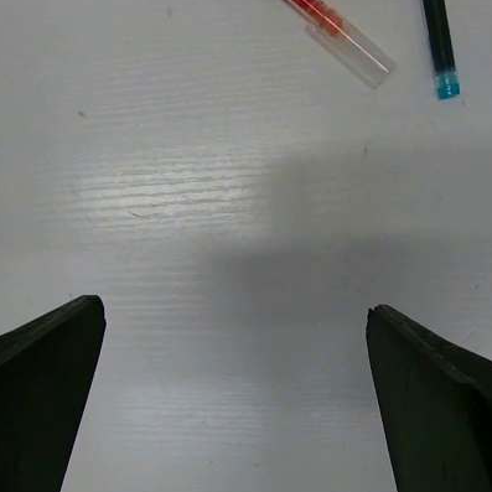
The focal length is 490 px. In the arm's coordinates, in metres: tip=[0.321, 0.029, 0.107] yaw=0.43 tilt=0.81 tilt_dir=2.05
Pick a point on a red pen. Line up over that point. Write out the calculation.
Red pen: pixel (346, 42)
Spot straight below the gripper: (249, 275)
Error right in the image ≈ 0.045 m
Error up in the image ≈ 0.112 m
Image right, in the arm's axes = (cos(yaw), sin(yaw)) = (cos(0.43), sin(0.43)) = (0.909, 0.417)
Image up, in the arm's axes = (-sin(yaw), cos(yaw)) = (-0.417, 0.909)
Move = error right × image right + error up × image up = 0.045 × (0.909, 0.417) + 0.112 × (-0.417, 0.909) = (-0.006, 0.121) m
Target = tip + move = (0.321, 0.029) + (-0.006, 0.121) = (0.315, 0.150) m
Distance to move = √((-0.006)² + 0.121²) = 0.121 m
Lined up before moving (within 0.02 m)? 0.121 ≥ 0.02, so no
